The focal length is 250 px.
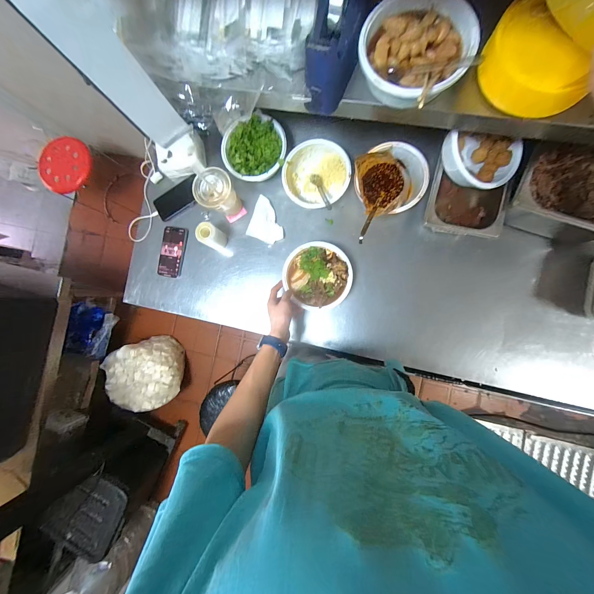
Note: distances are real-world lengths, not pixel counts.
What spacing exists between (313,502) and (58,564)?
6.481ft

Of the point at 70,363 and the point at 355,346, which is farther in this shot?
the point at 70,363

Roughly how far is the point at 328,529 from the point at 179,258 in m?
0.709

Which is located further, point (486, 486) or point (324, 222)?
point (324, 222)

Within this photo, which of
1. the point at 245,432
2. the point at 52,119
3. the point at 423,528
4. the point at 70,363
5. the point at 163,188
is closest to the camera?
the point at 423,528

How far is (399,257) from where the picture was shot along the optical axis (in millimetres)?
668

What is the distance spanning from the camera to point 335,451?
28.1 centimetres

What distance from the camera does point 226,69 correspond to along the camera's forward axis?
0.455m

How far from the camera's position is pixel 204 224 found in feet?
2.089

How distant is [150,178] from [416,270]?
807mm

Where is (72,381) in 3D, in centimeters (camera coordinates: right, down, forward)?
(-118.5, 44.6, 132.1)

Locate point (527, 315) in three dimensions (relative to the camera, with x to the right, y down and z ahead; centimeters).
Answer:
(56.7, 4.5, 61.5)

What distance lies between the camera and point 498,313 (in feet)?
2.060

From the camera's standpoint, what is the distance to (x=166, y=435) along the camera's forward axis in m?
1.422

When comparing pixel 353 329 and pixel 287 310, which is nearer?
pixel 287 310

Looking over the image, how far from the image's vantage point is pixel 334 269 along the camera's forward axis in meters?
0.613

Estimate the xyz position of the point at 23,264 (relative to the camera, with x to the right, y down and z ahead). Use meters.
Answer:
(-1.749, -0.205, 1.597)

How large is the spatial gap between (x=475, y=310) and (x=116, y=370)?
1606 millimetres

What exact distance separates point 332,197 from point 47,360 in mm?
1318

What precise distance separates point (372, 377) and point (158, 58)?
69.7cm

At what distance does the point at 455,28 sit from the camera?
0.388m

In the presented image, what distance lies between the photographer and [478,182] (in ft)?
1.681

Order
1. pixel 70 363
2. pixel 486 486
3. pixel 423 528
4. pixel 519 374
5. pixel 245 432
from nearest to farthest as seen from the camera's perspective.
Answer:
pixel 423 528
pixel 486 486
pixel 245 432
pixel 519 374
pixel 70 363
